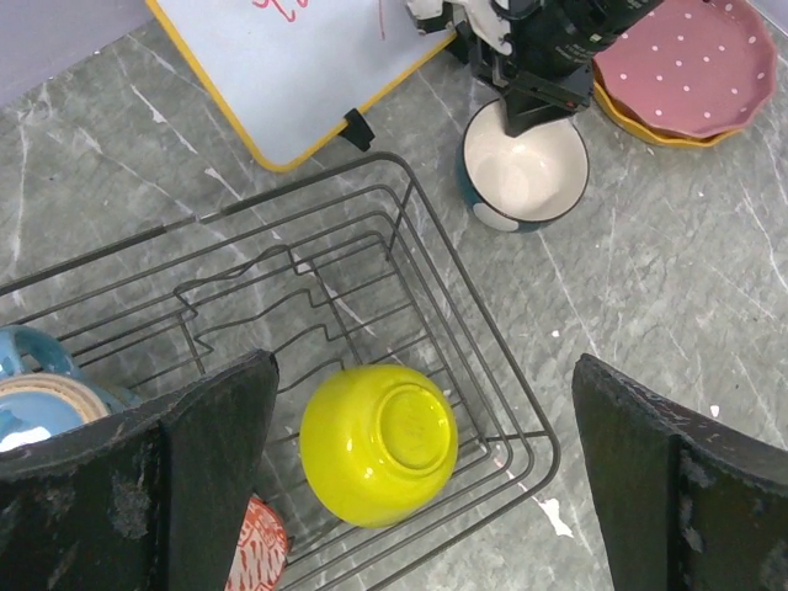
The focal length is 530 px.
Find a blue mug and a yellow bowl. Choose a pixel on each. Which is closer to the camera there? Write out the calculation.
Blue mug: pixel (30, 406), depth ≈ 27.2 cm
Yellow bowl: pixel (378, 424), depth ≈ 32.8 cm
Comparison: 27.2 < 32.8
Closer: blue mug
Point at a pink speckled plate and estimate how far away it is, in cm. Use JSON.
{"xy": [686, 68], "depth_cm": 55.0}
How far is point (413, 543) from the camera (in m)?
0.409
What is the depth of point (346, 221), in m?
0.476
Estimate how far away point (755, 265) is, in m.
0.526
